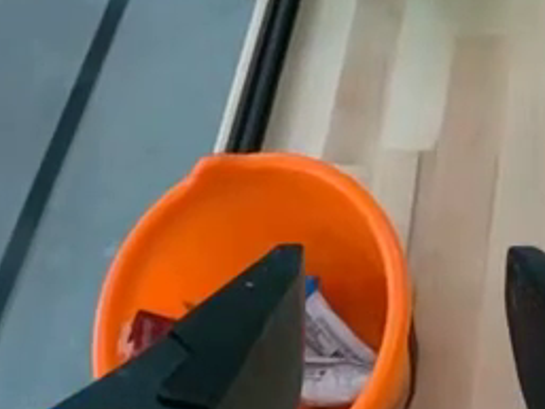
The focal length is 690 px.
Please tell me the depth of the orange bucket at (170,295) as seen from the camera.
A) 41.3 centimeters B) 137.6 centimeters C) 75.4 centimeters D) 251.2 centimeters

A

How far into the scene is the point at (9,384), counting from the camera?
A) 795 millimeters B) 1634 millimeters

B

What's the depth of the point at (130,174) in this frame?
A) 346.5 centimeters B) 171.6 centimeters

B

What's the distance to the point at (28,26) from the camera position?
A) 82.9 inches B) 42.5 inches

A

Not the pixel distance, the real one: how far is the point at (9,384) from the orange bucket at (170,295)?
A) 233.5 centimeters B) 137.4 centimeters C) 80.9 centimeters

B

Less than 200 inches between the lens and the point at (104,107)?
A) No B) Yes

B

